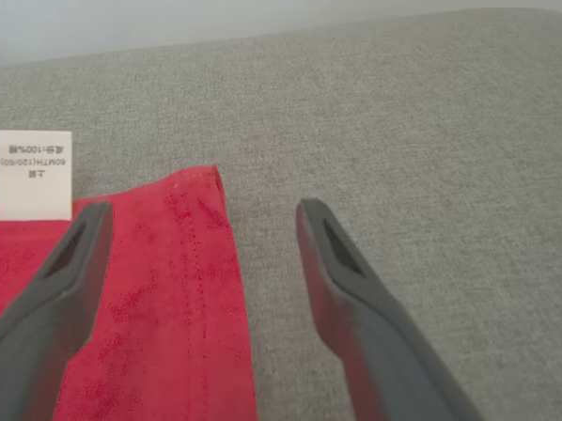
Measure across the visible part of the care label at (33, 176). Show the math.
Physical span ~ 3.2 cm
Opposite edges: (33, 131), (33, 220)
Span in the image = 220 - 131 = 89 px
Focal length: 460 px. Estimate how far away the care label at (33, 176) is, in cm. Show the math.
Distance from the camera = focal length * physical span / span in the image = 460 * 3.2 / 89 = 16.5 cm
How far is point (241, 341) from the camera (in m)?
0.129
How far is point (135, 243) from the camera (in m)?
0.157
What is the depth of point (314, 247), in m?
0.094
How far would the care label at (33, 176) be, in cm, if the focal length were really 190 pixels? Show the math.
Distance from the camera = focal length * physical span / span in the image = 190 * 3.2 / 89 = 6.8 cm
